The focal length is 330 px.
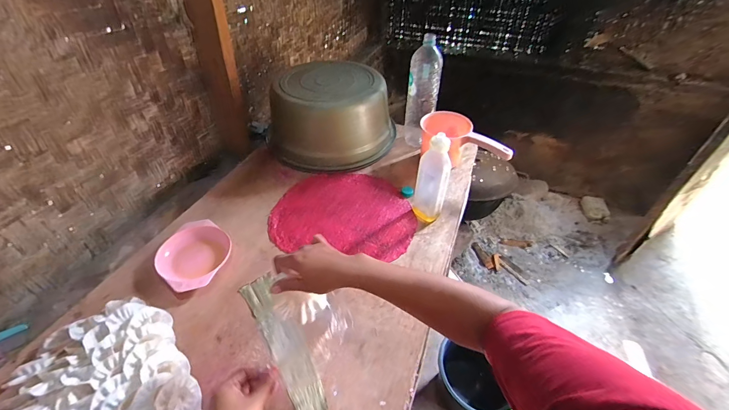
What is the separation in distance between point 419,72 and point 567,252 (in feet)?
5.46

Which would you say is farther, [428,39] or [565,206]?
[565,206]

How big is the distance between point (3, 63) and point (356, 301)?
763 millimetres

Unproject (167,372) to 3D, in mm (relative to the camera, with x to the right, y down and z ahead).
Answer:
(-314, 268, 524)

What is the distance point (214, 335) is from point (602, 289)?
2.00 m

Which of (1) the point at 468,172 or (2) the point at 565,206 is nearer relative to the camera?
(1) the point at 468,172

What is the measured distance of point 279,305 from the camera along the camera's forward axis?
54.3 centimetres

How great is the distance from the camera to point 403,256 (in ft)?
2.42

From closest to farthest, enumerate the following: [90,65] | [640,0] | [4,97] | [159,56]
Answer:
[4,97] → [90,65] → [159,56] → [640,0]

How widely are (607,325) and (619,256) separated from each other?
0.44 meters

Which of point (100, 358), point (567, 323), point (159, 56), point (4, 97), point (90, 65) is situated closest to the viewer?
point (100, 358)

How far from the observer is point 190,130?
0.99 meters

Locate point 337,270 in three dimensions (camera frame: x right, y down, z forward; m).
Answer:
(-0.039, 0.096, 0.477)

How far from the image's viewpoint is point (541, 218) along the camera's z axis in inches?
83.12

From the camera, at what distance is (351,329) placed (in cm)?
60.3

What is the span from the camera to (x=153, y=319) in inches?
23.49

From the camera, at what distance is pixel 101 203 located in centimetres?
81.1

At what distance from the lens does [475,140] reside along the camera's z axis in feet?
2.84

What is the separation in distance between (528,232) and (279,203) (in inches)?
68.28

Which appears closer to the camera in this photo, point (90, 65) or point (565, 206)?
point (90, 65)

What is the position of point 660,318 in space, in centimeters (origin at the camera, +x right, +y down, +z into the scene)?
(151.9, 58.2, 167.8)

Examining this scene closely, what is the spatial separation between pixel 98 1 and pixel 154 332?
0.68 meters

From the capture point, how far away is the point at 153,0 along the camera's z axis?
0.77 m
